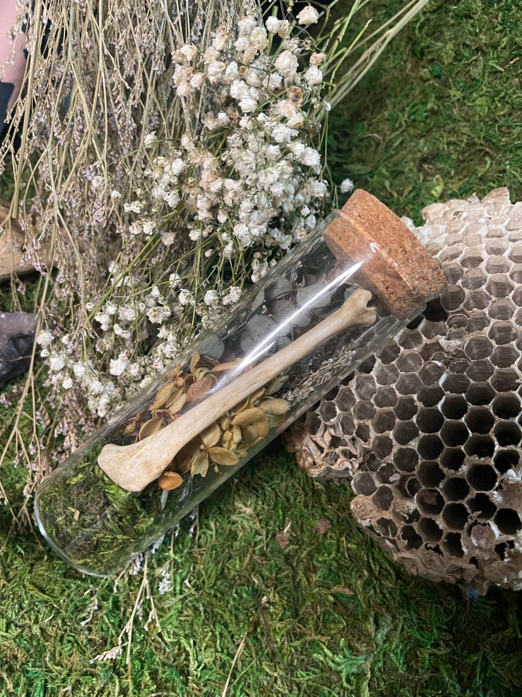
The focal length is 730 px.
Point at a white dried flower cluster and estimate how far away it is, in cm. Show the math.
Position in the image: (205, 207)
Edges: (88, 408), (314, 10)
Apparent span = sqrt((314 - 88)^2 + (408 - 10)^2) = 458 px
Real span ≈ 11.0 cm
Depth = focal length * real span / apparent span = 730 * 11.0 / 458 = 17.5 cm
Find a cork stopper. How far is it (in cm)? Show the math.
Position in the image: (384, 254)
Edges: (342, 207), (425, 300)
Apparent span = sqrt((425 - 342)^2 + (300 - 207)^2) = 125 px
Real span ≈ 2.8 cm
Depth = focal length * real span / apparent span = 730 * 2.8 / 125 = 16.4 cm
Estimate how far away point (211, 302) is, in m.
0.181
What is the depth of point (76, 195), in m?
0.179
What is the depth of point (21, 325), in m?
0.207
